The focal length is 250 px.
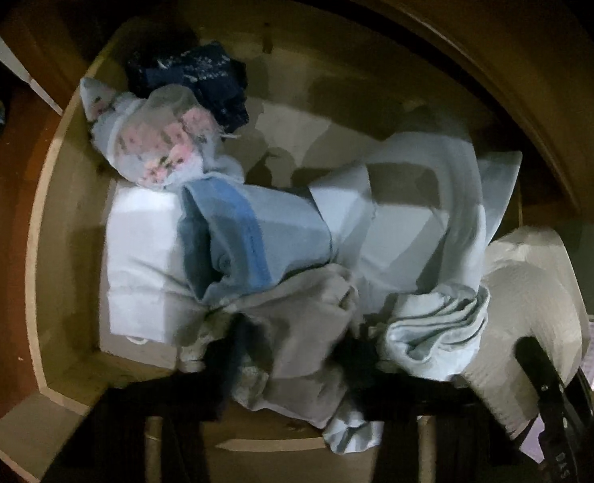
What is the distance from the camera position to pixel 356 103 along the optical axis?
19.1 centimetres

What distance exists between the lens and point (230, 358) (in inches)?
3.13

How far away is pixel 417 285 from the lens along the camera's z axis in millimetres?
132

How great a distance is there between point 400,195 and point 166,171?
12.4 cm

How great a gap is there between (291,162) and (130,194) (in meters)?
0.111

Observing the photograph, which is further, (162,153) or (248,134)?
(248,134)

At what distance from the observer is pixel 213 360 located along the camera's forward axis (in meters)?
0.077

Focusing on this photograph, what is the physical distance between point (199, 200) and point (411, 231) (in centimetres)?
11.4

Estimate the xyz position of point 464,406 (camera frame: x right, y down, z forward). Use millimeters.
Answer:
(52, 50, 50)

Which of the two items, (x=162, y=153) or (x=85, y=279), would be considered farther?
(x=85, y=279)

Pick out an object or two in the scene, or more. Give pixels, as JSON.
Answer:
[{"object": "open wooden drawer", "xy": [37, 258]}]

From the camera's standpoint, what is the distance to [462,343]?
0.111 metres

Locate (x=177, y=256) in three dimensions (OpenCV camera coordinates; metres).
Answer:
(-0.057, 0.007, 0.108)

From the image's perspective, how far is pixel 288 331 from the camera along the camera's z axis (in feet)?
0.320

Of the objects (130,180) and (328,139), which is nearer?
(130,180)

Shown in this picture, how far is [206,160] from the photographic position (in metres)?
0.097

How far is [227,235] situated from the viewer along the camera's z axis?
9.6 cm

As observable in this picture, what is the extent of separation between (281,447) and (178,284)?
0.107 meters
